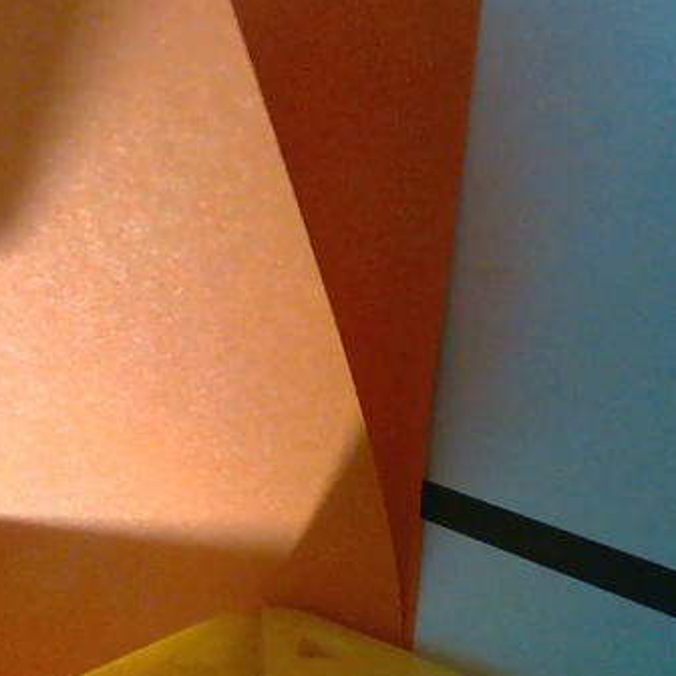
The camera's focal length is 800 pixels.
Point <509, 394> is zero centimetres above the table.
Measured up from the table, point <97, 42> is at two centimetres.
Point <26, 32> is two centimetres above the table.
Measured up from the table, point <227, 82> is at two centimetres.
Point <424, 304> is zero centimetres above the table.
